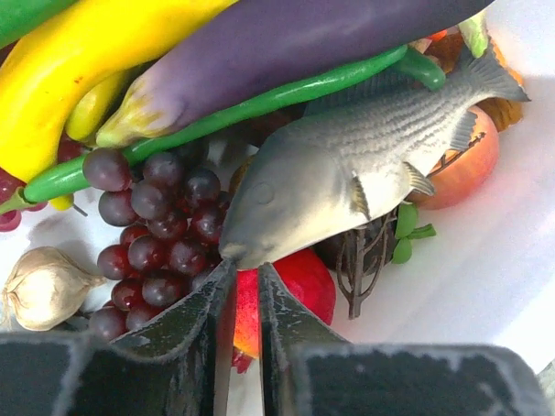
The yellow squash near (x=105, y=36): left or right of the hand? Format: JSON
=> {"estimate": "left"}
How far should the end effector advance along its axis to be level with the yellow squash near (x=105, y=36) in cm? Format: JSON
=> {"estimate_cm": 9.0}
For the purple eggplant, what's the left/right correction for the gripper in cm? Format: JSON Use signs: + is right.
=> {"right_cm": 0.8}
